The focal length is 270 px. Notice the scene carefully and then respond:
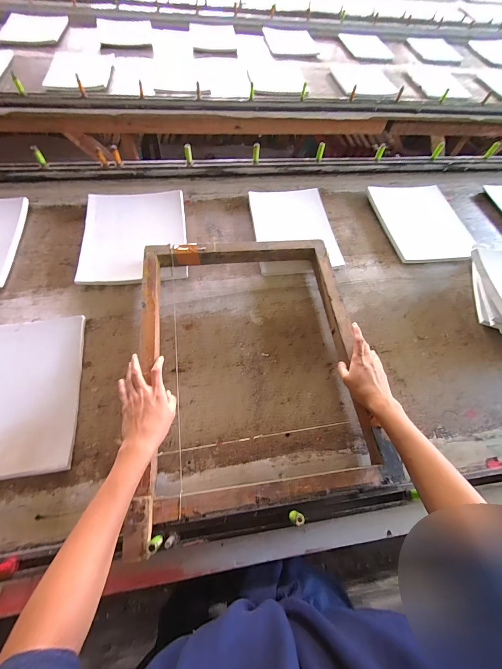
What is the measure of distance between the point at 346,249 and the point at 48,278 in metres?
0.698

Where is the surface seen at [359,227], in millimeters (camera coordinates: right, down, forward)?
(294, -291, 742)

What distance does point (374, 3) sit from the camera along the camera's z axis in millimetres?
1676

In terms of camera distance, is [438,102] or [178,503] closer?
[178,503]

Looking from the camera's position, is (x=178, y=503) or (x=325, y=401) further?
(x=325, y=401)

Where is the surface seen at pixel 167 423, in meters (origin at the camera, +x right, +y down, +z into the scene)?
(-0.126, 0.135, 0.415)

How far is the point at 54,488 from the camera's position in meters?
0.415

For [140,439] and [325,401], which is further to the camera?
[325,401]

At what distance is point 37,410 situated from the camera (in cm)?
45.9

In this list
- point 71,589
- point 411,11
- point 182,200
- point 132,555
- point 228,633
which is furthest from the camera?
point 411,11

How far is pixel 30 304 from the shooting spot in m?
0.562

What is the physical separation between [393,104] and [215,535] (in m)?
1.462

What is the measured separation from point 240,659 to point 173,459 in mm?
289

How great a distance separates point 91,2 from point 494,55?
6.803 feet

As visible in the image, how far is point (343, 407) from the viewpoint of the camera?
0.510 m

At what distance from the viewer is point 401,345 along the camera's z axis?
57.6 centimetres

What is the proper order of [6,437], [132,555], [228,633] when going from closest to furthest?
[228,633], [132,555], [6,437]

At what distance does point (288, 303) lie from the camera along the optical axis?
603mm

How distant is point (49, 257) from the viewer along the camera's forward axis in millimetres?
620

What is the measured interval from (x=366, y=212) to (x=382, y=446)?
0.638 m

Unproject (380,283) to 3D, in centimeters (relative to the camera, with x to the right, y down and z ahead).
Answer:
(30.6, -12.0, 65.0)

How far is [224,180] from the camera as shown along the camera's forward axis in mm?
786

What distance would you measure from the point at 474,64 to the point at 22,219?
2195 mm
